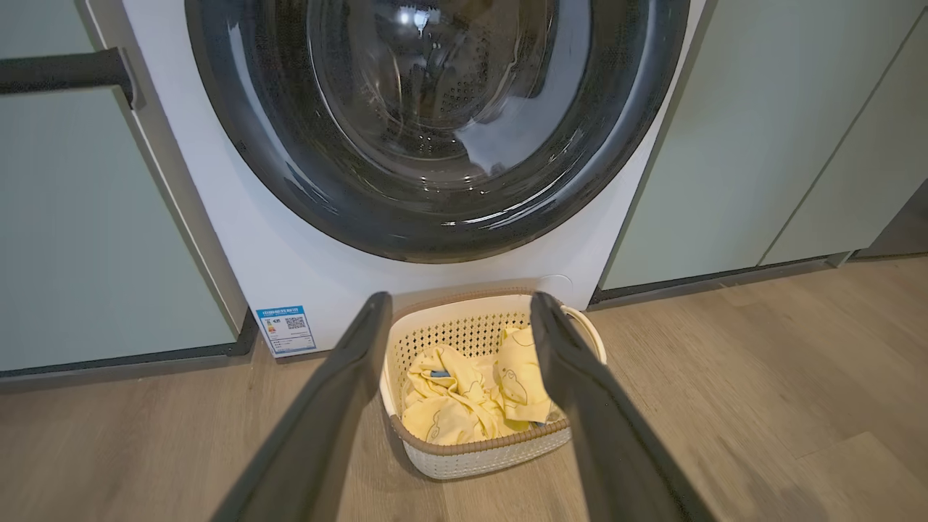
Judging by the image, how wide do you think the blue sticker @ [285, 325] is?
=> 7.1 centimeters.
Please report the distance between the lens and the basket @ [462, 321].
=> 59.6 centimeters.
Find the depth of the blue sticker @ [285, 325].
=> 56.6 centimeters.
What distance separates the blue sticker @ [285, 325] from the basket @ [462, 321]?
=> 28.4 centimeters.
